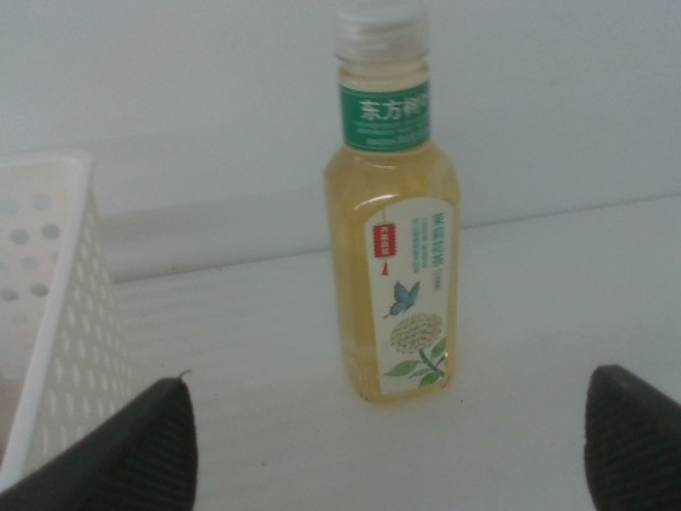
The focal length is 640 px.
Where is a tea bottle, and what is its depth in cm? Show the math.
Position in the image: (396, 213)
Edges: (328, 208), (458, 196)
Apparent span = sqrt((458 - 328)^2 + (208 - 196)^2) = 131 px
Physical span: about 6.1 cm
Distance from the camera = focal length * physical span / apparent span = 640 * 6.1 / 131 = 29.8 cm
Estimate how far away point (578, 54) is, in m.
0.459
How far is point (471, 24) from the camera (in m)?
0.432
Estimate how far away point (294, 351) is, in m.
0.412
